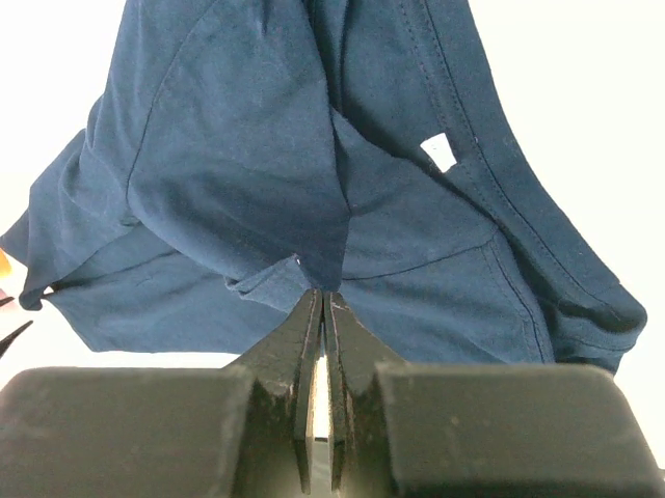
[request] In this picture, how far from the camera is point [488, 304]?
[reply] Close to 0.179 meters.
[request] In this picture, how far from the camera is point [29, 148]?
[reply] Close to 0.375 meters.
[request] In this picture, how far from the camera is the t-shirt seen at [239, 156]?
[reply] Close to 0.214 meters.
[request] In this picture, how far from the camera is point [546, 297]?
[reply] Close to 0.171 meters.
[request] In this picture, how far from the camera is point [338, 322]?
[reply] Close to 0.109 meters.
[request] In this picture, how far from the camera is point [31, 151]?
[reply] Close to 0.375 meters.
